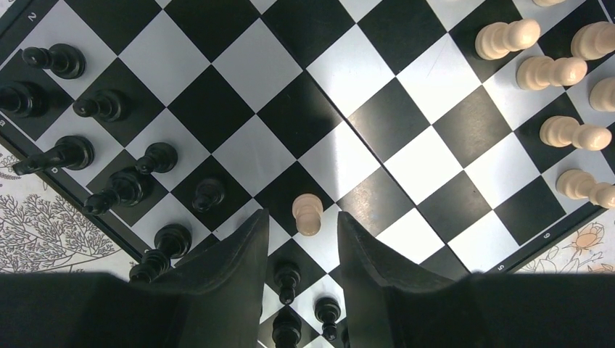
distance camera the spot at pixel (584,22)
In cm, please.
15.0 centimetres.
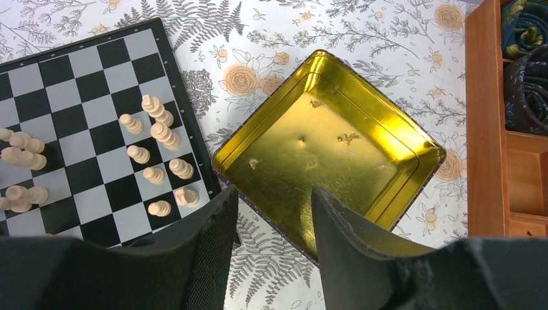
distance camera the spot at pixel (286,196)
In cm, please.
30.5 centimetres.
